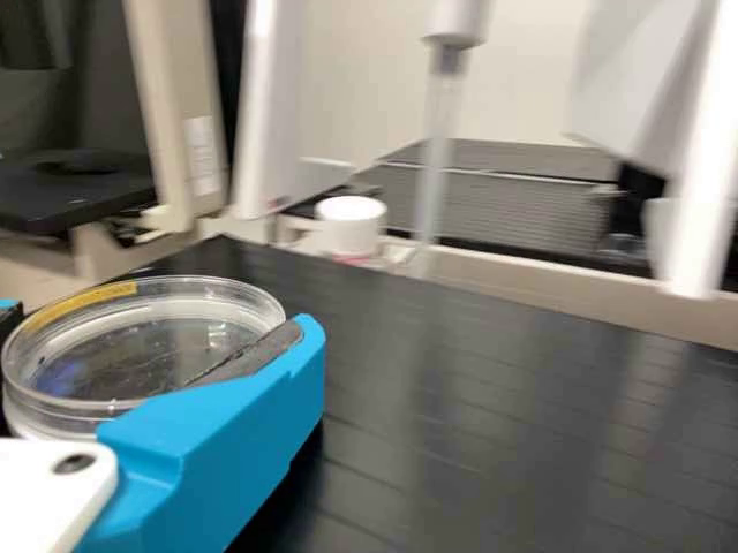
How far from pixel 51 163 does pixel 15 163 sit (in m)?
0.030

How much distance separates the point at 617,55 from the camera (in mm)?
403

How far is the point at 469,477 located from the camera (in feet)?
0.511

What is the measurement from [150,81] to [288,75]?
0.097 meters

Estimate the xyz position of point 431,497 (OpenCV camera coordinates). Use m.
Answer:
(0.018, 0.063, 0.149)

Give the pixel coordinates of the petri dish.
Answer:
[150, 350]

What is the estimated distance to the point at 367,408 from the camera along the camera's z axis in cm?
18.4

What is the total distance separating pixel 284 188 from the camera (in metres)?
0.395

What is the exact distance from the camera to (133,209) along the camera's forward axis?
0.374m

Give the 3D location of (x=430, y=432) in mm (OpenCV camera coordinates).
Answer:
(21, 52, 174)

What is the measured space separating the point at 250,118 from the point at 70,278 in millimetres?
176

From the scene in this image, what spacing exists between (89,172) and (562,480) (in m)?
0.417

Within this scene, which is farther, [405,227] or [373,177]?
[373,177]

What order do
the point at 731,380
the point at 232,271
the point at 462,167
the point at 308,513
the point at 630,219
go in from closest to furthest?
1. the point at 308,513
2. the point at 731,380
3. the point at 232,271
4. the point at 630,219
5. the point at 462,167

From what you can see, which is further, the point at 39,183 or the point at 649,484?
the point at 39,183

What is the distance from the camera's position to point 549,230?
376 mm

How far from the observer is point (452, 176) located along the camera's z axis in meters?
0.544

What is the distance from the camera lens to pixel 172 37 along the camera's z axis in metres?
0.308
